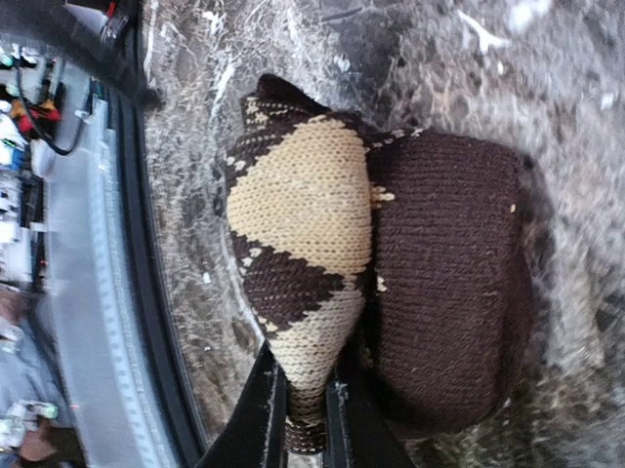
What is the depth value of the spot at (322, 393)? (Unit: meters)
Around 0.066 m
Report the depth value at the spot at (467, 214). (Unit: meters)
Around 0.061 m
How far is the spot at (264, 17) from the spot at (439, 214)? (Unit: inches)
Around 4.6 in
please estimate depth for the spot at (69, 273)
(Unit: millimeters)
Around 341 mm
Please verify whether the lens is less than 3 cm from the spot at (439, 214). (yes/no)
No
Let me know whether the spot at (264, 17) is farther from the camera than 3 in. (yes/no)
Yes
